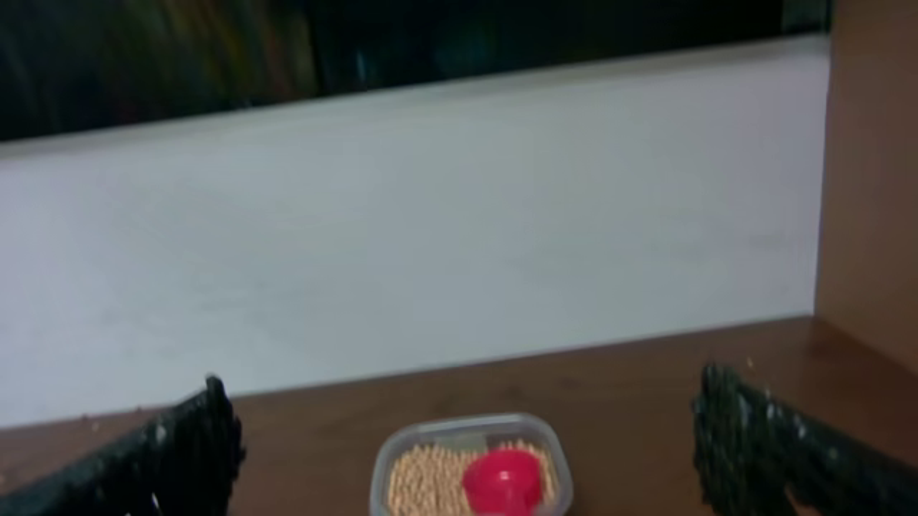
> How far does the TCP still need to travel forward to reach the level of the red scoop? (Unit: centimetres)
19.5 centimeters.
> In the wrist image, what vertical offset does the red scoop have from the end effector's pointing axis? (Unit: centimetres)
Estimate: 25.0 centimeters down.
> is the gripper right of the red scoop
Yes or no?
No
